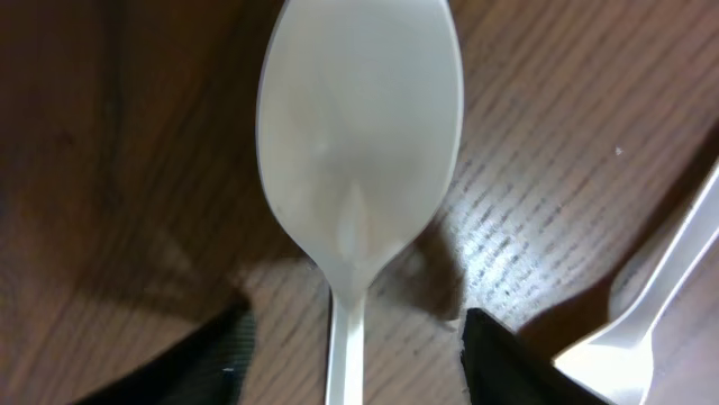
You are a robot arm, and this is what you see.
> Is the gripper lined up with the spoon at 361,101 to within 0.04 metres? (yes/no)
no
